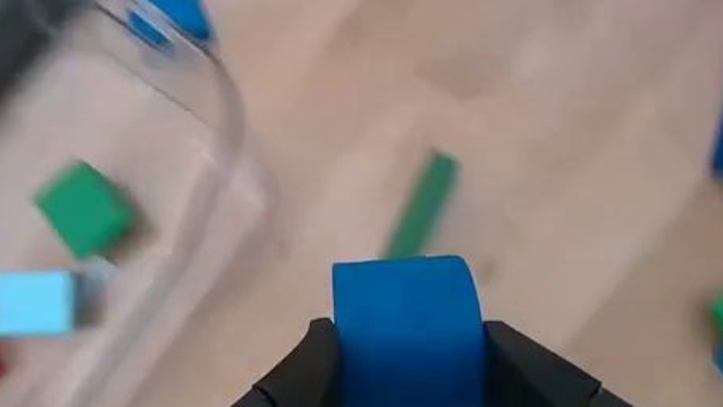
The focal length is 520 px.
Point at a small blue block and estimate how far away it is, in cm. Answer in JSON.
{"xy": [34, 309], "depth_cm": 23.8}
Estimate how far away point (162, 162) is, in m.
0.262
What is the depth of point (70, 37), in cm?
26.8
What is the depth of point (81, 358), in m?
0.257
